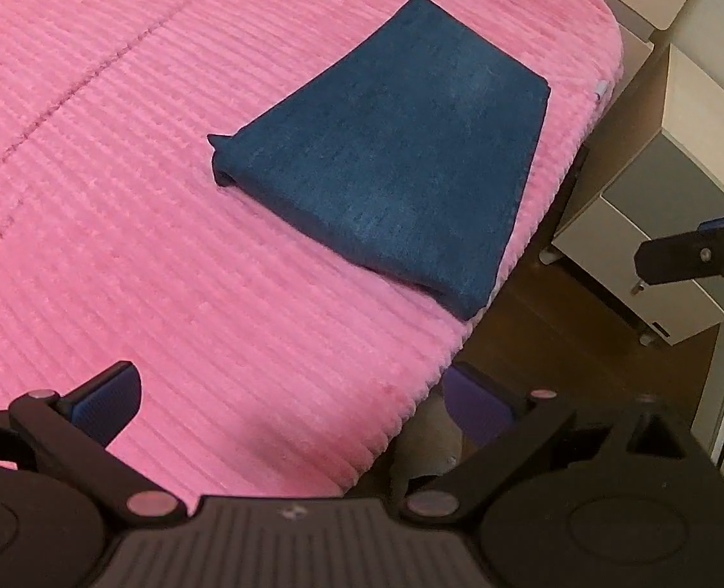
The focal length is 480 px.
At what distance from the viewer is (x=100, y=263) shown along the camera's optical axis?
1.180 feet

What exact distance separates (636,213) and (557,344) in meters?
0.340

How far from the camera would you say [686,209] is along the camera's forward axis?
27.70 inches

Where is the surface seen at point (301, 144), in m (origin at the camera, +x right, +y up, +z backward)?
(-0.052, 0.131, -0.404)

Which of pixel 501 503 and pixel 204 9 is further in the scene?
pixel 204 9

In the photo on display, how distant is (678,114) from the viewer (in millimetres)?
643

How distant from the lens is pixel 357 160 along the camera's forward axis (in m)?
0.413

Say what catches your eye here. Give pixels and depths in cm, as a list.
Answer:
- pink bed cover (13, 130): 38.0 cm
- blue garment (386, 150): 42.4 cm

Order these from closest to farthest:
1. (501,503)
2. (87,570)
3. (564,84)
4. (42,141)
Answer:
(87,570)
(501,503)
(42,141)
(564,84)

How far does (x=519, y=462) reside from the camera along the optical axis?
0.077m

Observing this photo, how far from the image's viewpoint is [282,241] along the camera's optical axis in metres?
0.396

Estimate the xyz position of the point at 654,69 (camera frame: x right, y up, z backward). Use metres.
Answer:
(0.599, 0.426, -0.738)

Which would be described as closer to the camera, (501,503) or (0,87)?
(501,503)

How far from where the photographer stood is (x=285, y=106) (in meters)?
0.413

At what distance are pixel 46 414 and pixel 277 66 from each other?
1.566 ft

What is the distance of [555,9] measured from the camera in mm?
618

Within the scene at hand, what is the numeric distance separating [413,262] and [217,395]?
0.608 feet

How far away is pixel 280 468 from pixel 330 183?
0.233 m
